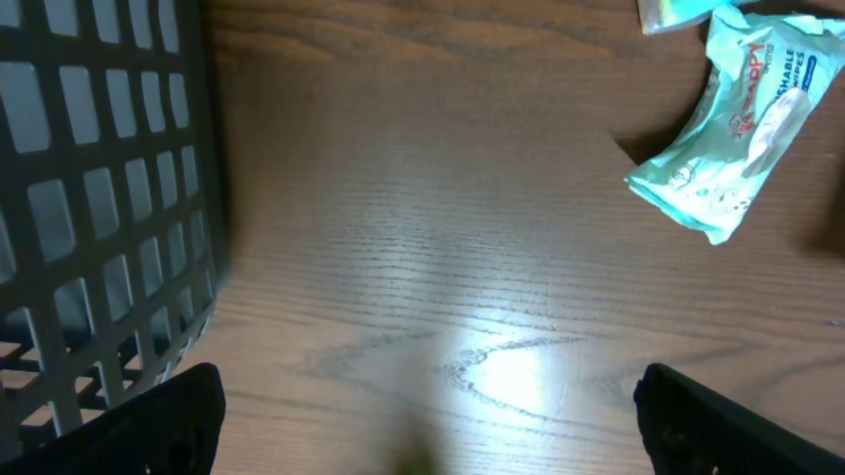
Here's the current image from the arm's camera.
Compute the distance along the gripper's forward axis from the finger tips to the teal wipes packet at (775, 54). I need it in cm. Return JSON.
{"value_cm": 14.4}
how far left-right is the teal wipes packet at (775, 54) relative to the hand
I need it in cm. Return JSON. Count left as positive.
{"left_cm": -16.3}
